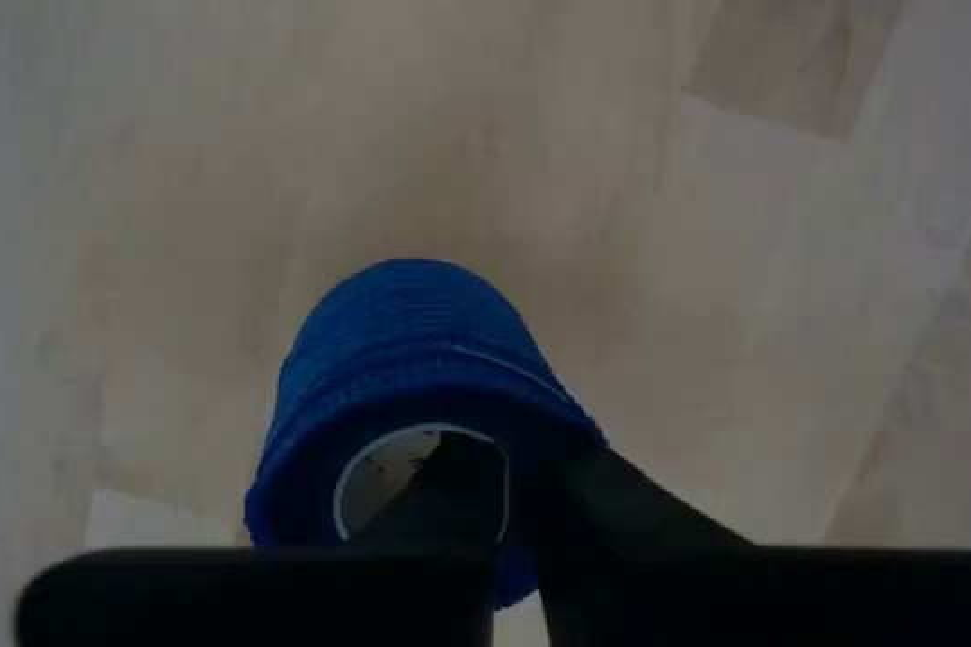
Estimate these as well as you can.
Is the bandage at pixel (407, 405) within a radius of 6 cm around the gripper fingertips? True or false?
True.
